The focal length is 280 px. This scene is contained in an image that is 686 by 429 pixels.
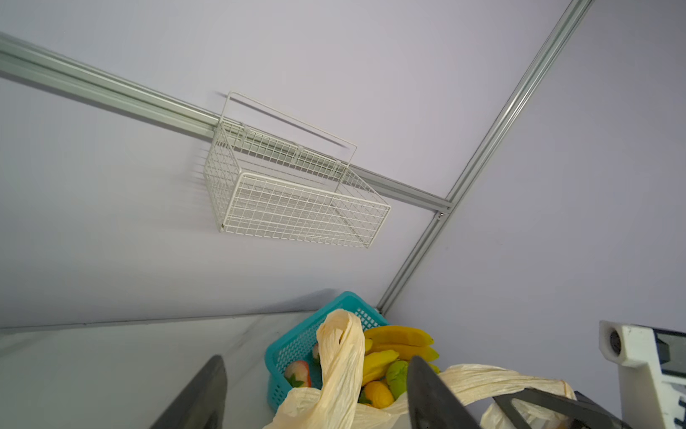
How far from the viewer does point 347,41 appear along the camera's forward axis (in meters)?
0.46

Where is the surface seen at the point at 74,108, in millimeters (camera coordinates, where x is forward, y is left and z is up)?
(325, 337, 124)

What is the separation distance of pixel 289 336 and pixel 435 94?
0.56m

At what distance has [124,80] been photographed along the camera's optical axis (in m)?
0.33

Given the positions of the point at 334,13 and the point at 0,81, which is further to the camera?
the point at 334,13

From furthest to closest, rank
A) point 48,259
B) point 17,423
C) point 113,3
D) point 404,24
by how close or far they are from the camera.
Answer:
point 404,24
point 48,259
point 17,423
point 113,3

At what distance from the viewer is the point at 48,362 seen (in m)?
0.39

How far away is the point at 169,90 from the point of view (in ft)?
1.20

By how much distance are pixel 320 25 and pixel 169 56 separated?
0.22m

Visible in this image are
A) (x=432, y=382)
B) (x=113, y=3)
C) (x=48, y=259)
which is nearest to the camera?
(x=432, y=382)

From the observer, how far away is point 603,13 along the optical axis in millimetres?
684

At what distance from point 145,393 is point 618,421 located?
1.860 feet

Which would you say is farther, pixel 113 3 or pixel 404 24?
pixel 404 24

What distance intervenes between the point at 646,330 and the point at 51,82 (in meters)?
0.61

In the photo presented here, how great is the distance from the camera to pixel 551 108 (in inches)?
28.82

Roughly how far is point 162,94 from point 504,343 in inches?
34.28

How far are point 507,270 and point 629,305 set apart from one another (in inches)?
8.34

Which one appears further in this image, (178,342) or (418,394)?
(178,342)

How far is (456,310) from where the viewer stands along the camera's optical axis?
2.741ft

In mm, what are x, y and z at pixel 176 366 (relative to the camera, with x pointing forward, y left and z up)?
(480, 296, -252)

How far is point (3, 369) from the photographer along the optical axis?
0.35 m

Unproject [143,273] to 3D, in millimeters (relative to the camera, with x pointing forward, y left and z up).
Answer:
(483, 361, -100)

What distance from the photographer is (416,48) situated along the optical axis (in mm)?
543
